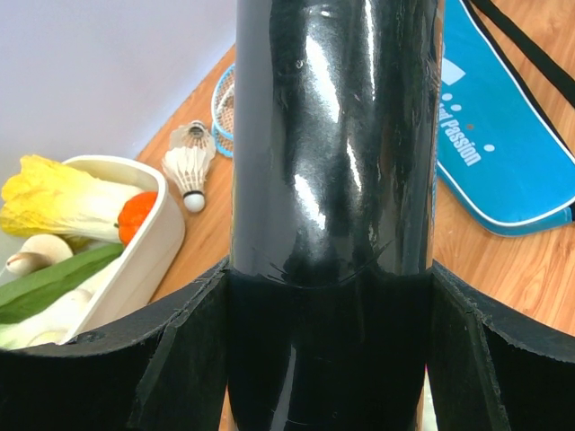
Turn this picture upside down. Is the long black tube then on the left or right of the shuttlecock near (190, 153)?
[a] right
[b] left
[b] left
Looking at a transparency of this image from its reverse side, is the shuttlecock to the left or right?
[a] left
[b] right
[b] right
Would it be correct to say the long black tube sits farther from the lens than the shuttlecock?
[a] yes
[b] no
[b] no
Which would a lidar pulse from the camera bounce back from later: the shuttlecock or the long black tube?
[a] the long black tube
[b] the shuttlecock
[b] the shuttlecock
